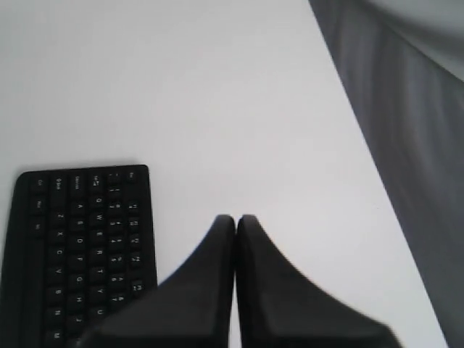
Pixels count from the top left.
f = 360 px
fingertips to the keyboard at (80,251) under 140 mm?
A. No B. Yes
A
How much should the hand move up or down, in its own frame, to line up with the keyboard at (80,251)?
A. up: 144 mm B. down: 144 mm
B
